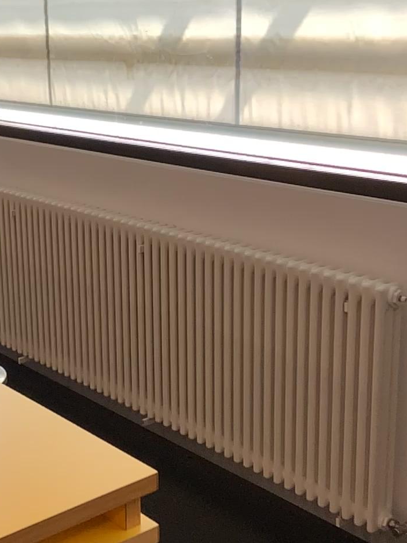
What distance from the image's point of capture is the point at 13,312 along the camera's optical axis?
4.12 metres

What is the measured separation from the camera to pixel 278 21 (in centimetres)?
306

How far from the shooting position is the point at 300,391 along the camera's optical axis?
2.88m

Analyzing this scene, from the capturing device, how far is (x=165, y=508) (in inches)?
120

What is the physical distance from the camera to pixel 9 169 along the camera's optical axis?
4.05m

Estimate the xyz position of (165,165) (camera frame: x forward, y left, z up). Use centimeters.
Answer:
(332, 14, 38)

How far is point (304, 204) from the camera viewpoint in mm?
2855

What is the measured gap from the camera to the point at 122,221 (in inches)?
134

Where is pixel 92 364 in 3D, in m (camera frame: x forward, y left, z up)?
(3.73, 0.45, -0.38)

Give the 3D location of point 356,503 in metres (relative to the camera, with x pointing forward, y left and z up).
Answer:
(2.83, -0.45, -0.69)

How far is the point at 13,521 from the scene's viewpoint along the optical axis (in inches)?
51.4

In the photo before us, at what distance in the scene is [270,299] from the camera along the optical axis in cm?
291
